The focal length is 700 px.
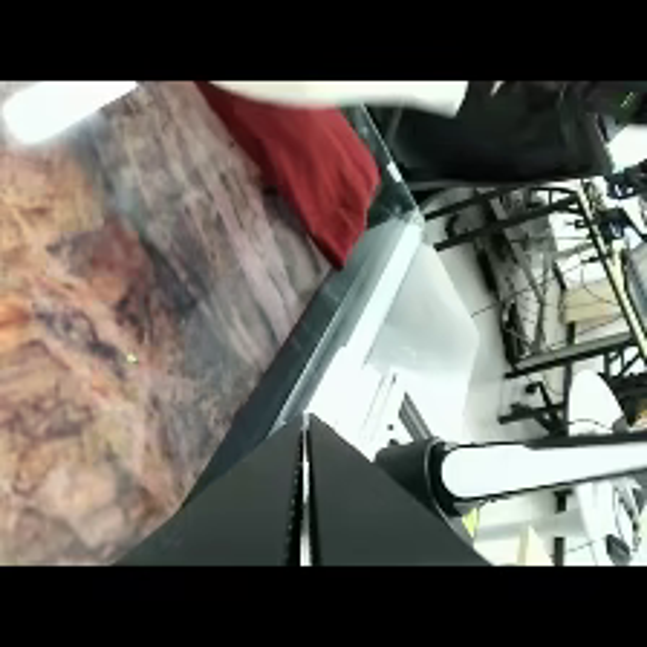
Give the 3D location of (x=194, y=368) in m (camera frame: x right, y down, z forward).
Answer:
(-0.098, 0.031, 0.636)

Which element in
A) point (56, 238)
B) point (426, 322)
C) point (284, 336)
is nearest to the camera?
point (56, 238)

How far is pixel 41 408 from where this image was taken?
49.0 centimetres

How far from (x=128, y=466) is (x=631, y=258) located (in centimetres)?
252.1

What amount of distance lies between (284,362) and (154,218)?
0.217 meters

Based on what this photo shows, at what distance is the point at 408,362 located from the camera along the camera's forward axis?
102.1cm

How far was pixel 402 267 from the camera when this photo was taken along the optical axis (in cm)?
108.9

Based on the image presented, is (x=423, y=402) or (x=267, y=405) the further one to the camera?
(x=423, y=402)

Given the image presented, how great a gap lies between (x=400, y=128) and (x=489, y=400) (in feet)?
6.041

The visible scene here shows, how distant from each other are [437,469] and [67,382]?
0.425 m

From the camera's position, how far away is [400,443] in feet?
2.835

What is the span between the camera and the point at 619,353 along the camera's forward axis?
10.343ft

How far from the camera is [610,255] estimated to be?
8.549 feet

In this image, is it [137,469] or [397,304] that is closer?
[137,469]

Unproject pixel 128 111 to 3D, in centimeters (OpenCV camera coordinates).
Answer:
(-16.2, -20.9, 64.7)

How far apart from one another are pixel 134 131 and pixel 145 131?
0.017 meters

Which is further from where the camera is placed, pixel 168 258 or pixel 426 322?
pixel 426 322

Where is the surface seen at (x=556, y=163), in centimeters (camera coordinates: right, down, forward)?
(57.7, -39.0, 157.4)

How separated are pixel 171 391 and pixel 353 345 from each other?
34.4cm

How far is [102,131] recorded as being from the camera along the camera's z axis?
0.612 meters

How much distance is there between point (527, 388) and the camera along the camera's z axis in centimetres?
368.2

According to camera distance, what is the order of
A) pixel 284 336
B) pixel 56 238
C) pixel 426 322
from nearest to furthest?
1. pixel 56 238
2. pixel 284 336
3. pixel 426 322

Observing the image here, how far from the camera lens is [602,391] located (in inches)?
74.53
